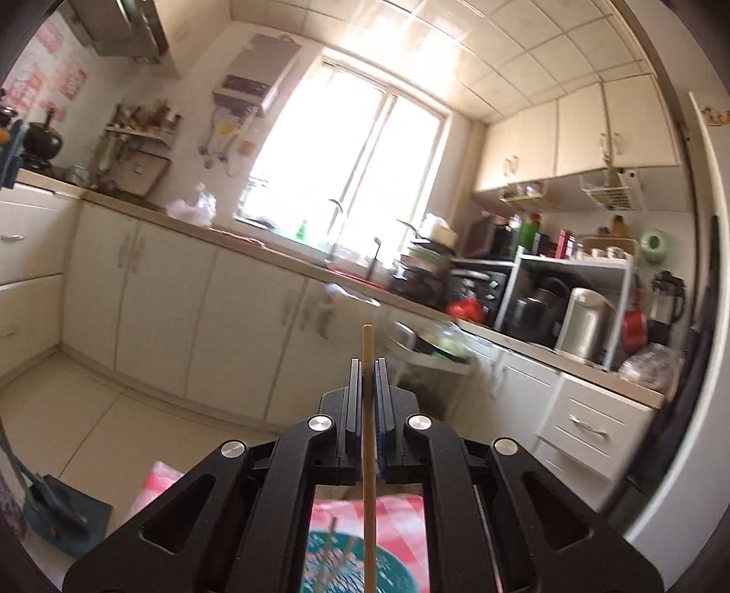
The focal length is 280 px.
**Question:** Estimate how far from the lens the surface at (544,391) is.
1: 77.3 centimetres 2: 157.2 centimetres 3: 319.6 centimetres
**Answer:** 1

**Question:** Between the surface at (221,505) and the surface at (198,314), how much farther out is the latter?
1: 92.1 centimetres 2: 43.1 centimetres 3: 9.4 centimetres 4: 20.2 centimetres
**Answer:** 1

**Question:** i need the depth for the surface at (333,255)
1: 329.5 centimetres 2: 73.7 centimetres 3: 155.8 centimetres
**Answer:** 3

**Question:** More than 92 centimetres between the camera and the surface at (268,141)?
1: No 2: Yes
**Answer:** 2

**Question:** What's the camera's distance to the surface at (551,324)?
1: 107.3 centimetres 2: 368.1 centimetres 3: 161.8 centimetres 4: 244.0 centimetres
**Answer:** 1

